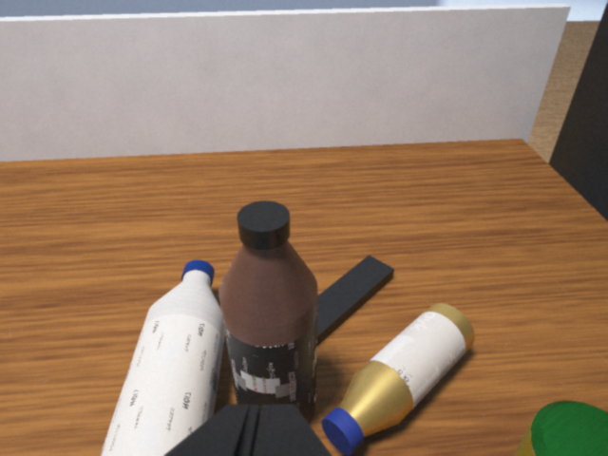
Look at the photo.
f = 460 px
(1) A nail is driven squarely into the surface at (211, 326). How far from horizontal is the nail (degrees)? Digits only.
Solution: 37
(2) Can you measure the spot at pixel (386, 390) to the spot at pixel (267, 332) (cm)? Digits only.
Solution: 12
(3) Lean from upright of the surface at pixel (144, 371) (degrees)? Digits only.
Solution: 70
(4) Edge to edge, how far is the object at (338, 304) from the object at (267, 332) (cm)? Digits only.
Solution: 2
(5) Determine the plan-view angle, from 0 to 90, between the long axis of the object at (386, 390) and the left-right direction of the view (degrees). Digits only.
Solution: 43
